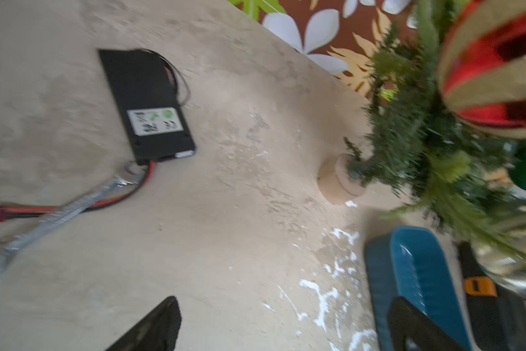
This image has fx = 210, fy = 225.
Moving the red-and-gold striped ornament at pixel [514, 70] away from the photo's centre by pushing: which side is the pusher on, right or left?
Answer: left
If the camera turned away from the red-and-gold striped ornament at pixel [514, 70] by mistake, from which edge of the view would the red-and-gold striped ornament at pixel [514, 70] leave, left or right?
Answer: right
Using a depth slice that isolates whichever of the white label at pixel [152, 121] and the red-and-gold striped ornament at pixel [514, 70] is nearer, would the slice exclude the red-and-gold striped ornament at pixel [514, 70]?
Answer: no
